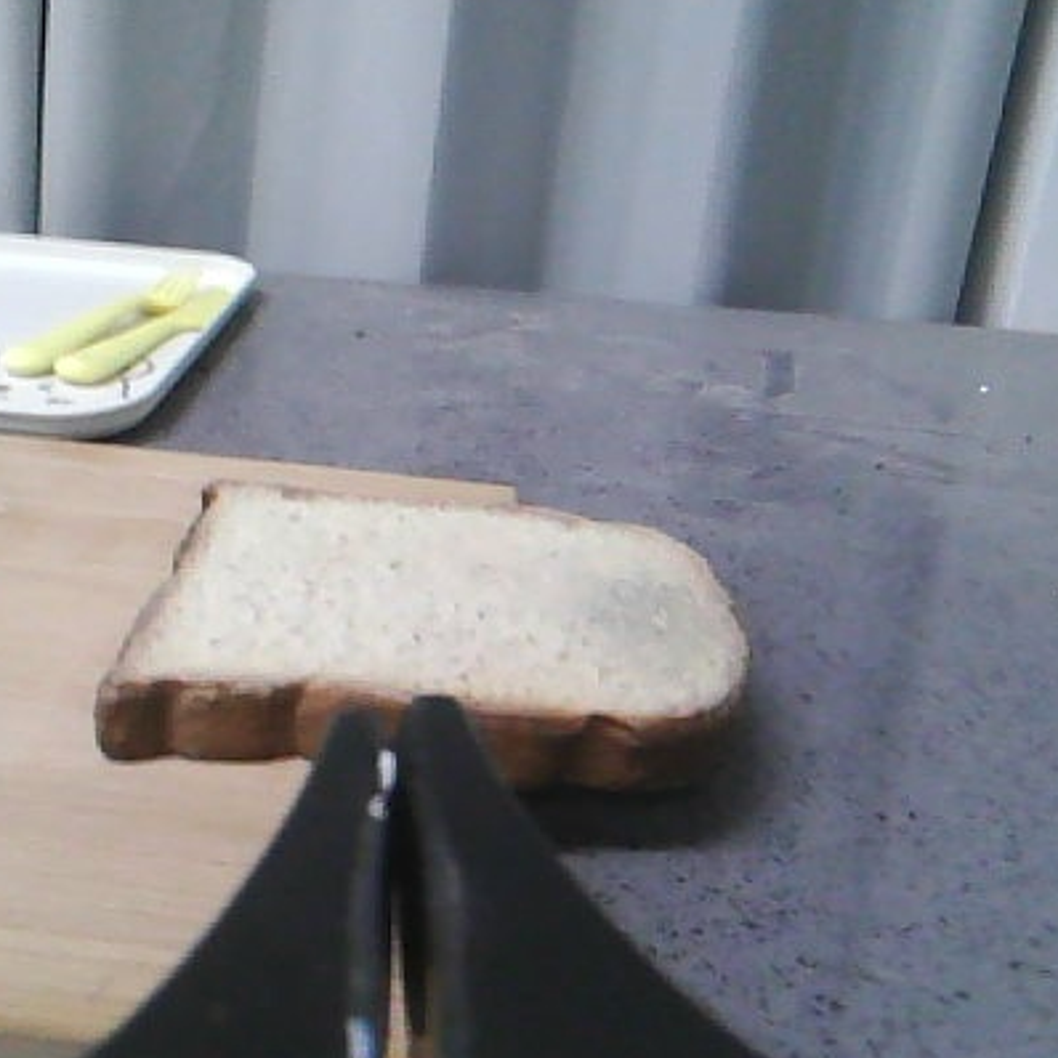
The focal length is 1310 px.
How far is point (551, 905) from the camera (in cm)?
8.1
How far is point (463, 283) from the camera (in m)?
0.776
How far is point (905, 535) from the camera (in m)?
0.448
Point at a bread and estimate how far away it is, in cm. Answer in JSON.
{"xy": [431, 626], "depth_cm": 30.2}
